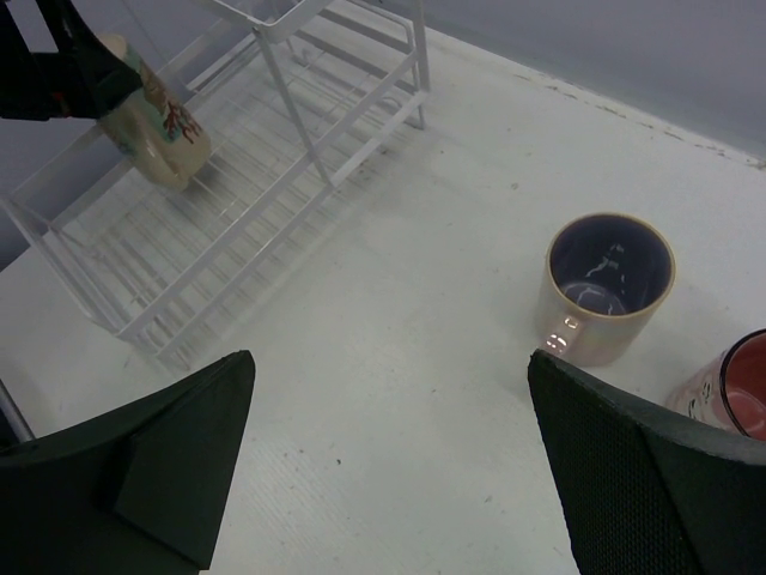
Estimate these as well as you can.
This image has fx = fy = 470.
fingertip distance (the dish rack at <257, 204>):
32 cm
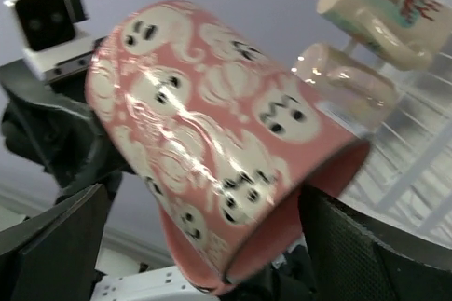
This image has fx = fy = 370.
fingertip distance (the cream mug):
37 cm
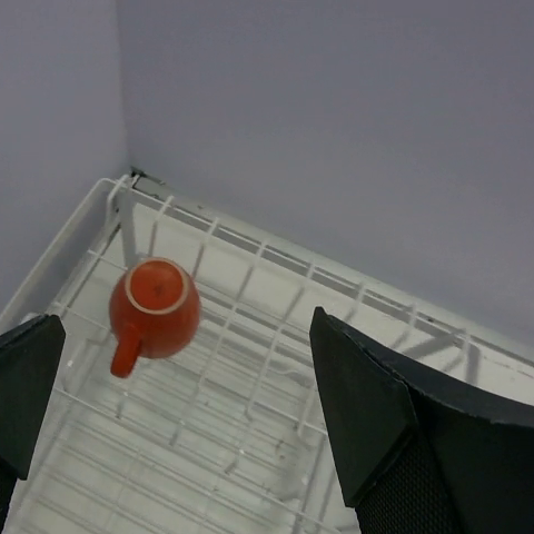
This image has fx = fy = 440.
fingertip distance (the orange mug at <155, 308>):
11 cm
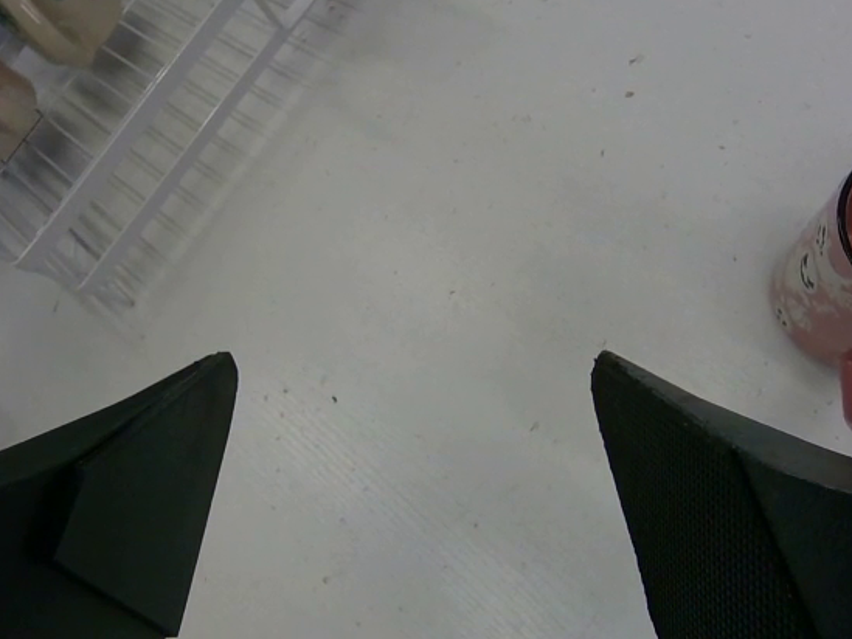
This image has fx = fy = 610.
fingertip distance (the pink mug):
21 cm
